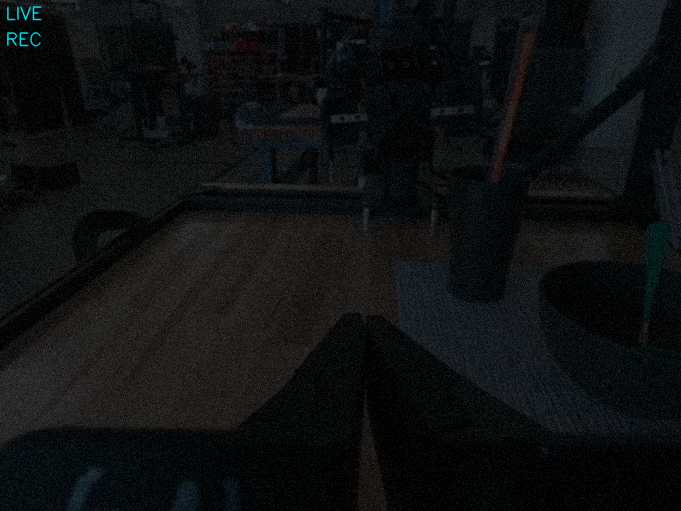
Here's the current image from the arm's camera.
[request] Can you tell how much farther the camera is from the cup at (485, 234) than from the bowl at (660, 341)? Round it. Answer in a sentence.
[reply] Measured from the camera, the cup at (485, 234) sits behind the bowl at (660, 341) by 8 centimetres.
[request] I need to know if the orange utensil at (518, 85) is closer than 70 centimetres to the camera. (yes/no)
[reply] yes
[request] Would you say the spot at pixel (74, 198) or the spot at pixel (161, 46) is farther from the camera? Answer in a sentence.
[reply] Between the spot at pixel (74, 198) and the spot at pixel (161, 46), the object deeper in the scene is the spot at pixel (161, 46).
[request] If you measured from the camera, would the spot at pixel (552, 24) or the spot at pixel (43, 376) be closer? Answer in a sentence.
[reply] For the spot at pixel (552, 24) versus the spot at pixel (43, 376), closer to the camera is the spot at pixel (43, 376).
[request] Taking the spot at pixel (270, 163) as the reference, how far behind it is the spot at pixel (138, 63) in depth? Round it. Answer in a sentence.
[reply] With the spot at pixel (270, 163) set to zero depth, the spot at pixel (138, 63) sits at 296 centimetres.
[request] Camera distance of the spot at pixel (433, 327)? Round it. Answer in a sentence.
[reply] The spot at pixel (433, 327) has a depth from the camera of 44 centimetres.
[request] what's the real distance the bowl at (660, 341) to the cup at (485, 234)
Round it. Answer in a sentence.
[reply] As the crow flies, the bowl at (660, 341) to the cup at (485, 234) is 17 centimetres.
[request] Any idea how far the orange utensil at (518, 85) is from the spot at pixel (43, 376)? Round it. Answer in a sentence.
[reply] The distance separating the orange utensil at (518, 85) and the spot at pixel (43, 376) is roughly 45 centimetres.
